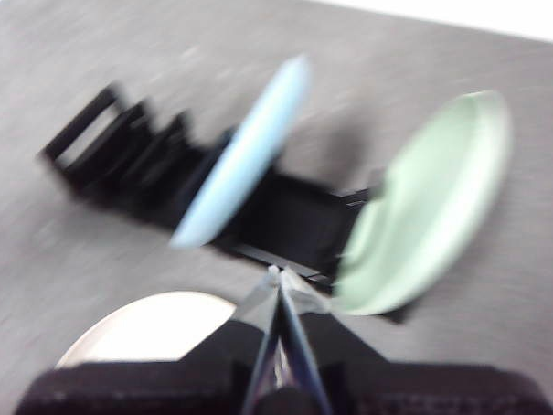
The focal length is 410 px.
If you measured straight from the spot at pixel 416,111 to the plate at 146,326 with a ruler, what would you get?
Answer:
0.406 m
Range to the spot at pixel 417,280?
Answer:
0.265 m
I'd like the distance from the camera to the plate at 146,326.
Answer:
0.397 m
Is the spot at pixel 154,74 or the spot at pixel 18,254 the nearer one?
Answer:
the spot at pixel 18,254
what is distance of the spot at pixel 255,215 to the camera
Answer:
0.448 m
